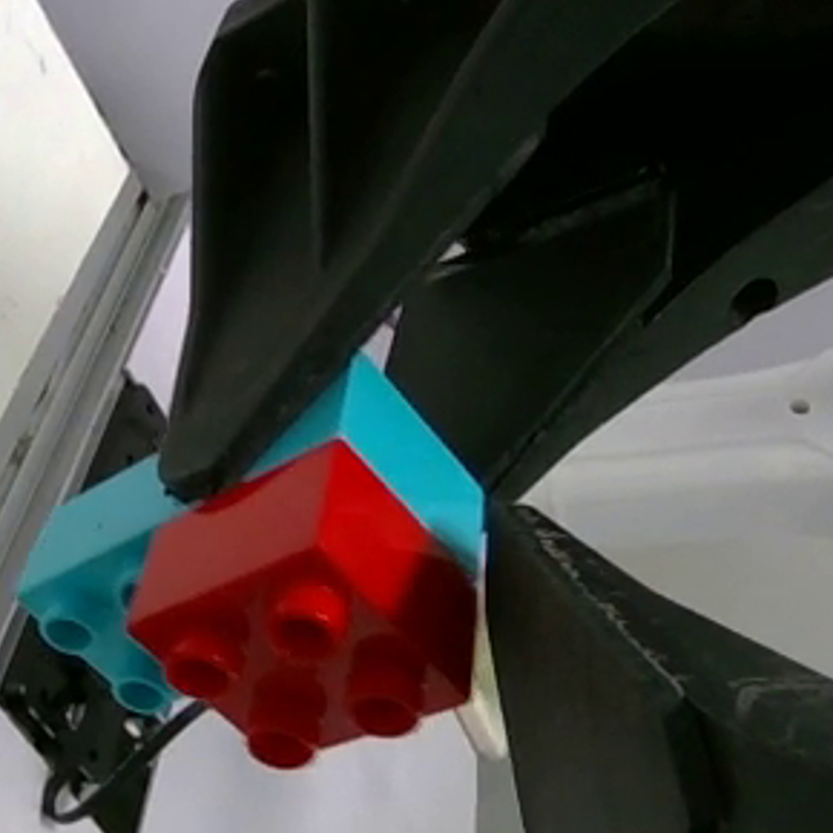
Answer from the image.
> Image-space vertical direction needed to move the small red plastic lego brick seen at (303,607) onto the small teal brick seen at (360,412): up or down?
up
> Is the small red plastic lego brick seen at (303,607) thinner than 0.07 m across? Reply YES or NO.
YES
